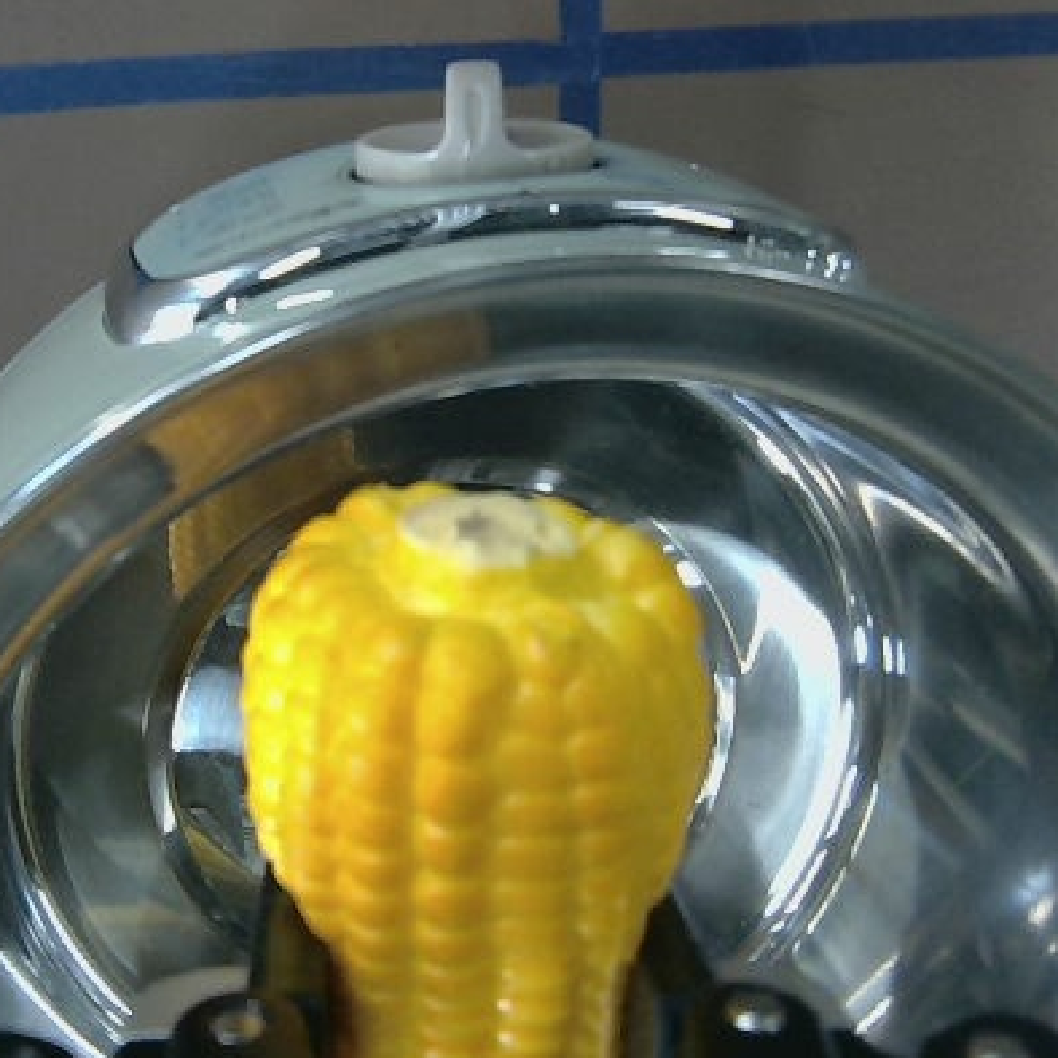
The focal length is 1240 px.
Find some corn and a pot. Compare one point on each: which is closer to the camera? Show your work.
Corn: at (479, 691), depth ≈ 12.0 cm
Pot: at (1045, 718), depth ≈ 22.3 cm
Depths: 12.0 < 22.3
Closer: corn
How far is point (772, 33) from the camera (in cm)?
28.6
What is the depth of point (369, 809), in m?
0.123
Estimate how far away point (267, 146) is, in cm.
27.8
